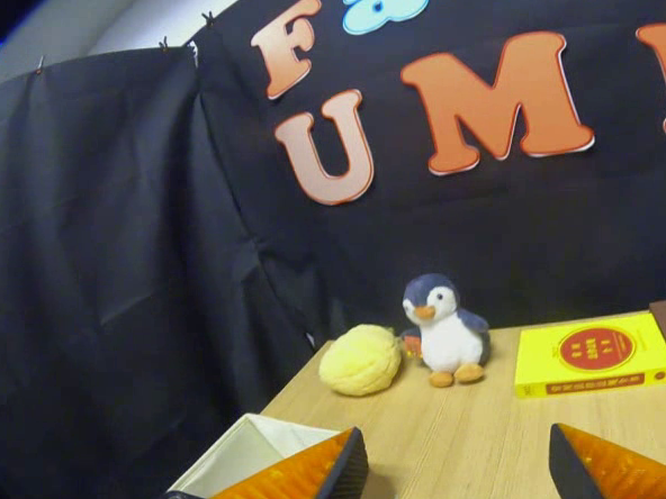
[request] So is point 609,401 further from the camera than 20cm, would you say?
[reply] Yes.
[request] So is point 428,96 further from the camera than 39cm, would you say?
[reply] Yes.
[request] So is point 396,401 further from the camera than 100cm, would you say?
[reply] No.
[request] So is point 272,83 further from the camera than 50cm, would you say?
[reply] Yes.
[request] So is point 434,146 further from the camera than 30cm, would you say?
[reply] Yes.
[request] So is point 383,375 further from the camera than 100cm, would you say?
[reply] No.
